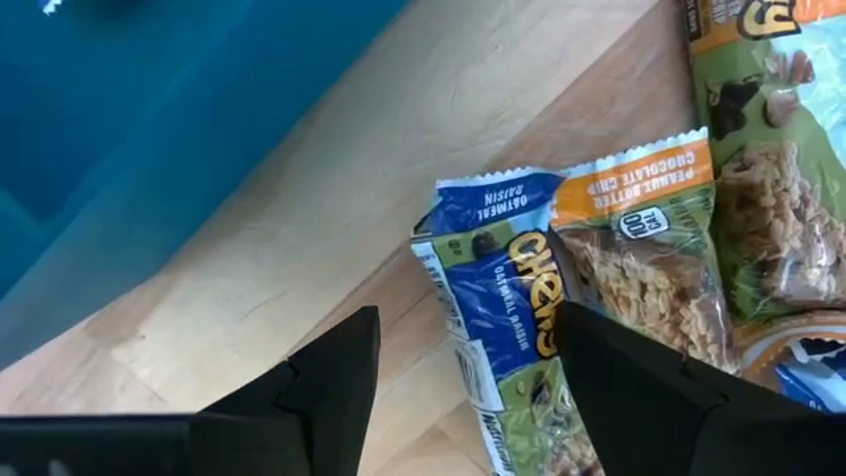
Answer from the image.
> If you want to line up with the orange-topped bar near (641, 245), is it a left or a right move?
Right.
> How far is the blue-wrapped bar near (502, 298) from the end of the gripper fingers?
The fingertips are 0.7 inches from the blue-wrapped bar near (502, 298).
